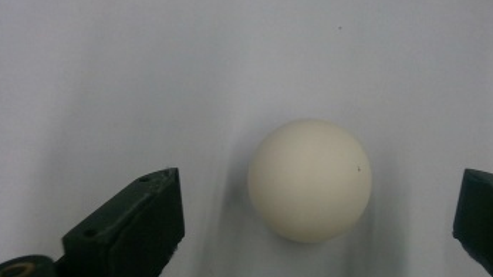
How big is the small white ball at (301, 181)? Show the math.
True size ~ 3.8 cm
Edges: (247, 181), (371, 181)
Apparent size = 371 - 247 = 124 px
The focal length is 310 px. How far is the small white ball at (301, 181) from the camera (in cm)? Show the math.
Depth = focal length * true size / apparent size = 310 * 3.8 / 124 = 9.5 cm
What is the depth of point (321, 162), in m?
0.088
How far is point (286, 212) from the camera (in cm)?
9.0
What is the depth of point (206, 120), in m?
0.132
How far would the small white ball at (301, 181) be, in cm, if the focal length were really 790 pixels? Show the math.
Depth = focal length * true size / apparent size = 790 * 3.8 / 124 = 24.2 cm
